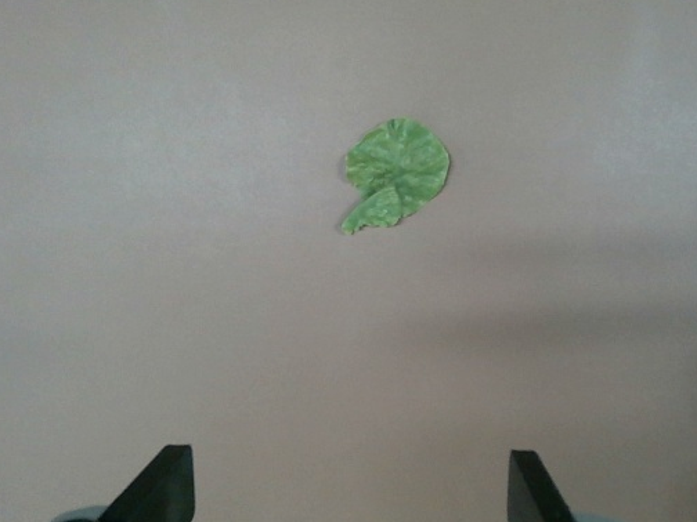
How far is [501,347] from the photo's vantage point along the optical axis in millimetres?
638

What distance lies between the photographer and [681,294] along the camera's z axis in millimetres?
618

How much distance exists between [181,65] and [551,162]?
0.434 metres

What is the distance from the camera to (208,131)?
626mm

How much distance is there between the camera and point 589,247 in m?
0.617

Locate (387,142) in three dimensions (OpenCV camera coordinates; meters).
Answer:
(0.045, -0.134, 0.611)

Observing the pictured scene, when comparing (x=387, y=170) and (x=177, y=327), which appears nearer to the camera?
(x=387, y=170)

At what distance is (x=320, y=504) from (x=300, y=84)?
1.684ft

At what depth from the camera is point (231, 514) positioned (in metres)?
0.684

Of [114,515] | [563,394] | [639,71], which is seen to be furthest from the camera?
[563,394]

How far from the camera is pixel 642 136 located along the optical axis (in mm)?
598

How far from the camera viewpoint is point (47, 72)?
2.062 ft

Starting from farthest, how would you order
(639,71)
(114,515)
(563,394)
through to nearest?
1. (563,394)
2. (639,71)
3. (114,515)

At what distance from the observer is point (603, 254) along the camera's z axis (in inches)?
24.31

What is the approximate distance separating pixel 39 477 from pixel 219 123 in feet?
1.632

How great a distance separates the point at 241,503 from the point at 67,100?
52.6 cm

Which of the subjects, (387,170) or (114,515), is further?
(387,170)

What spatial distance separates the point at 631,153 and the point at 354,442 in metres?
0.480

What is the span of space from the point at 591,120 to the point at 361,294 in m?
0.334

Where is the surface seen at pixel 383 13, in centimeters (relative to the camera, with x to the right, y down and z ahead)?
(4.0, -27.6, 59.9)

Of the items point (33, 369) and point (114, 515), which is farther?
point (33, 369)

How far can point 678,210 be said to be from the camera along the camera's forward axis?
0.606 m

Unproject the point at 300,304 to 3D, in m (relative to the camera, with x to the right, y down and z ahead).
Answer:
(-0.056, 0.052, 0.645)
